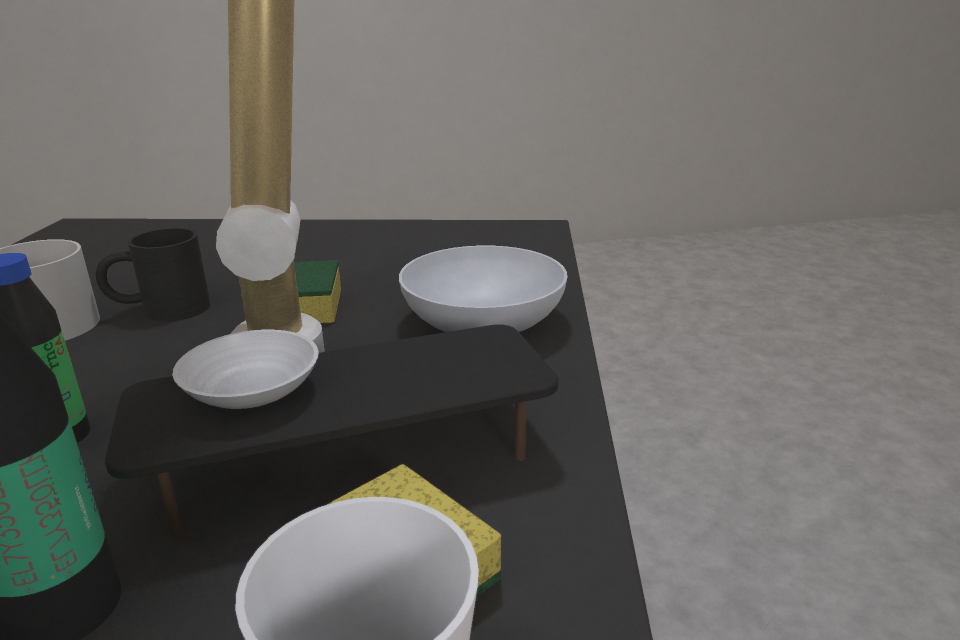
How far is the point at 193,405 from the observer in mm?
465

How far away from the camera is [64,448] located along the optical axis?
0.34m

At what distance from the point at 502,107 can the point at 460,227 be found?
202.8 centimetres

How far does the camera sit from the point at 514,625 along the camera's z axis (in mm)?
376

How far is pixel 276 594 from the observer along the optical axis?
0.29 meters

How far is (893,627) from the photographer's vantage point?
4.197 ft

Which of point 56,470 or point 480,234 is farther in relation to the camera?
point 480,234

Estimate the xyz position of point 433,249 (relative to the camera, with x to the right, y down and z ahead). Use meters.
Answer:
(-0.061, -0.093, 0.921)

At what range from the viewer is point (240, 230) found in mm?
556

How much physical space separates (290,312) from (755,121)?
120.08 inches

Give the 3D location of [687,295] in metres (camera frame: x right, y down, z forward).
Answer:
(0.787, -0.093, 2.661)

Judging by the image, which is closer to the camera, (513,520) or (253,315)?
(513,520)

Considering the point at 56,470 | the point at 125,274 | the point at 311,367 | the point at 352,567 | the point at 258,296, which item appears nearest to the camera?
the point at 352,567

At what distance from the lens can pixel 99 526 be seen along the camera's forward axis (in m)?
0.38

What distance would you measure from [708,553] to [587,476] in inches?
43.53

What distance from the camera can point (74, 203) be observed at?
2.68 meters

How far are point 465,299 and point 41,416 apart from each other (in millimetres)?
472
